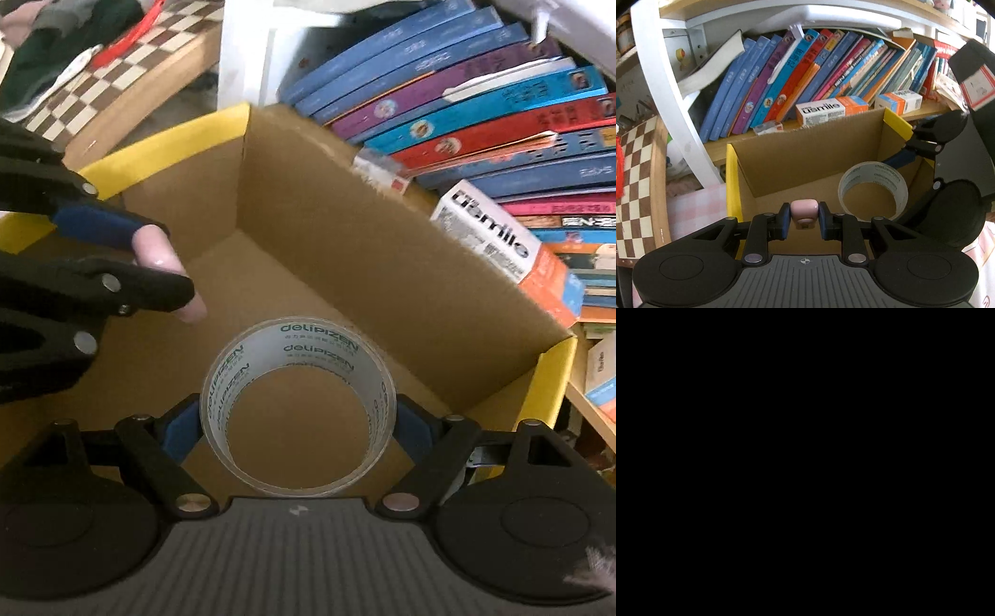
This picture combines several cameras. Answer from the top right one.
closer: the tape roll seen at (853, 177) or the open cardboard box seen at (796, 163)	tape roll
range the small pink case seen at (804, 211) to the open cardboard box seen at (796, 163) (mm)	134
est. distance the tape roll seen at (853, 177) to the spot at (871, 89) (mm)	268
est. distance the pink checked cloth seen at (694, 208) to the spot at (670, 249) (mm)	272
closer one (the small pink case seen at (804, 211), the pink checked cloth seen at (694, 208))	small pink case
